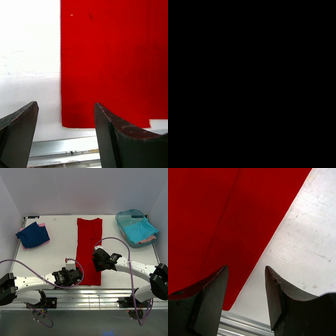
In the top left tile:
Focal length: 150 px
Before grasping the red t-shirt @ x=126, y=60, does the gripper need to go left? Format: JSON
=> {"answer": false}
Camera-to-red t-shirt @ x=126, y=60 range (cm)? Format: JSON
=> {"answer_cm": 20.2}
